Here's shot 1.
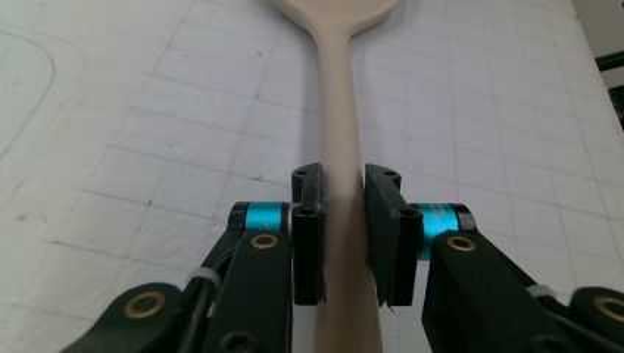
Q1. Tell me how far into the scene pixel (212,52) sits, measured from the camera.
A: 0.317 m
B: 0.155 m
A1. B

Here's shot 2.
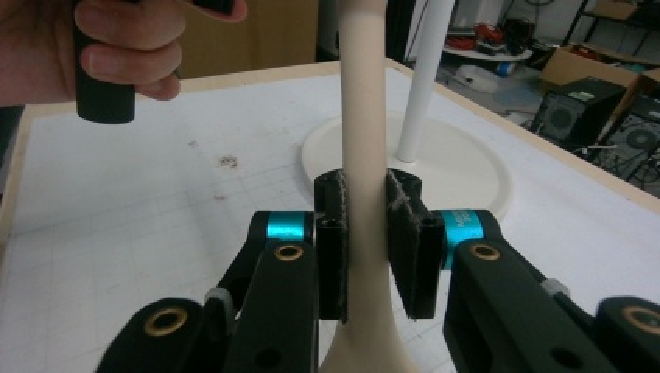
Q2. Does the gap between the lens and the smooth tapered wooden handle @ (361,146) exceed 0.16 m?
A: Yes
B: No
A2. B

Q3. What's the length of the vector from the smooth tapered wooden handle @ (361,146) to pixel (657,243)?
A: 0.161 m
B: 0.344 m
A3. B

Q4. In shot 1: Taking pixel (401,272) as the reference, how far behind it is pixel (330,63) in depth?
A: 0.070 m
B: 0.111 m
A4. A

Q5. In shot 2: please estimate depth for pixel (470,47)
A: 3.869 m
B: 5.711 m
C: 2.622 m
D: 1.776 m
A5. C

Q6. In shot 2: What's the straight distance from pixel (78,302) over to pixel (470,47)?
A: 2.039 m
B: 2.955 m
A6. B

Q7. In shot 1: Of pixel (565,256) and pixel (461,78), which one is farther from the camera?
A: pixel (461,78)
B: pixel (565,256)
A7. A

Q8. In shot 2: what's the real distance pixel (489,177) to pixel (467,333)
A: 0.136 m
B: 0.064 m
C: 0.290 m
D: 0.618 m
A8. C

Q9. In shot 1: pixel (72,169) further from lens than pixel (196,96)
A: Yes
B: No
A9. B

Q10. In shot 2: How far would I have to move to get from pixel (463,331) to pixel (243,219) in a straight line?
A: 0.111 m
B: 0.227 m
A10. B

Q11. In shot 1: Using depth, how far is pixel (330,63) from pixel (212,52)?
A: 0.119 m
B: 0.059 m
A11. B

